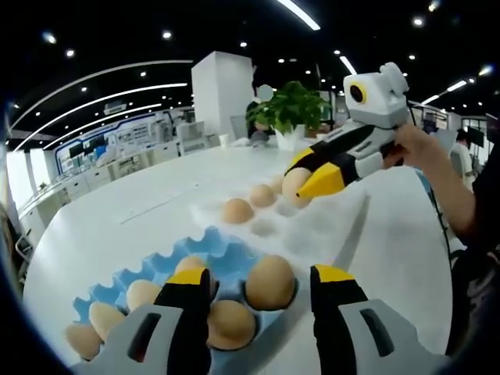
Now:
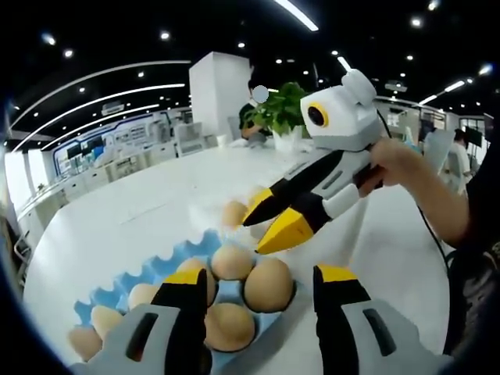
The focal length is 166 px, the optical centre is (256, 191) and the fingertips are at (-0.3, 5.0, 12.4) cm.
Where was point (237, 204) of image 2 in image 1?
[239, 201]
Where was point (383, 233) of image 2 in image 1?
[389, 228]
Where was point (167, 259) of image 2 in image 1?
[167, 256]
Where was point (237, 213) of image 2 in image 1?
[239, 210]
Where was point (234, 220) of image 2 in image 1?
[235, 217]
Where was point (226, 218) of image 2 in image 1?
[228, 215]
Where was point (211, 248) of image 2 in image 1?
[211, 245]
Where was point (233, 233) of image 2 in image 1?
[234, 229]
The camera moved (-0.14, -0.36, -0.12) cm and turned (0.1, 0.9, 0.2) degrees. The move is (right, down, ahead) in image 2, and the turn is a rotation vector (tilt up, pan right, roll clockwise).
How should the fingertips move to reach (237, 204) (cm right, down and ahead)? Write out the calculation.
Same point in image 1: (239, 201)
Lens distortion: small
Without the rotation = (239, 201) rotated by (-0.1, -0.9, -0.2) degrees = (236, 201)
Parallax in y = 201 - 204 = -3 px, too small to triangulate
Depth ≈ 22.5 cm
Right of the camera = (x - centre x) · depth / focal length = (237 - 256) · 22.5 / 166 = -2.6 cm
Down from the camera = (y - centre y) · depth / focal length = (204 - 191) · 22.5 / 166 = 1.8 cm
Offset = (right, down, depth) - fingertips = (-2.6, 1.8, 22.5) - (-0.3, 5.0, 12.4) = (-2.3, -3.2, 10.1) cm
Between the fingers? no
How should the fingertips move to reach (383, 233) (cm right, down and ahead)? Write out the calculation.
Same point in image 1: (389, 228)
Lens distortion: too large to triangulate
Depth ≈ 19.9 cm
Right of the camera ≈ 20.0 cm
Down from the camera ≈ 6.7 cm
Offset = (right, down, depth) - fingertips = (20.0, 6.7, 19.9) - (-0.3, 5.0, 12.4) = (20.3, 1.7, 7.5) cm
Between the fingers? no
